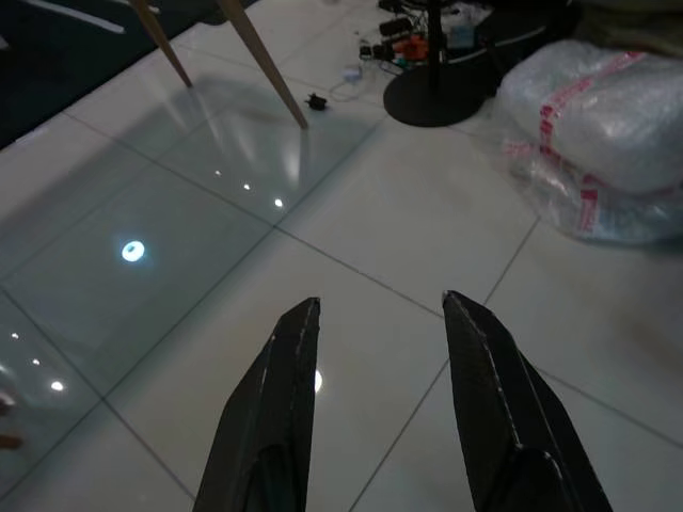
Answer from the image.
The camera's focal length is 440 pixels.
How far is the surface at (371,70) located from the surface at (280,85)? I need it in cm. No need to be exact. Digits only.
42
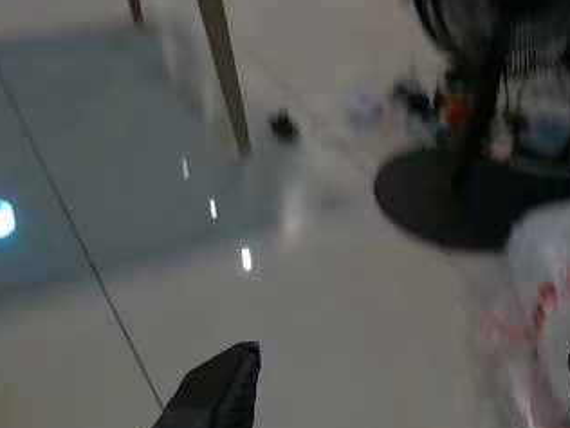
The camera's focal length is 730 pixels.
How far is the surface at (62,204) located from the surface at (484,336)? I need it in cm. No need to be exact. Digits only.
73
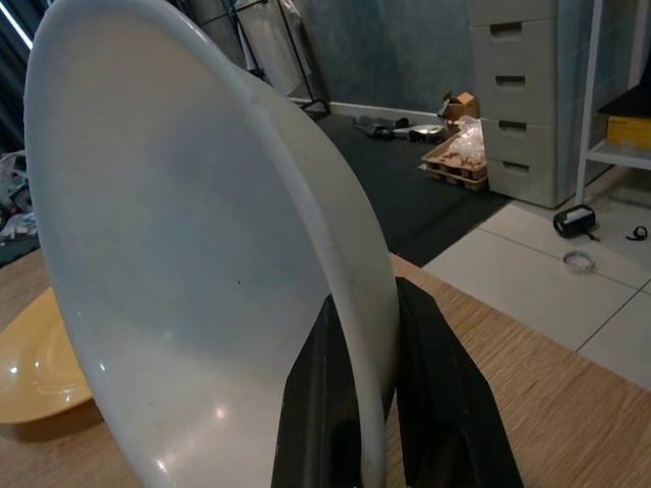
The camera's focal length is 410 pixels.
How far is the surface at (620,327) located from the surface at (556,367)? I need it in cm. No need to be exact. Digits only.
92
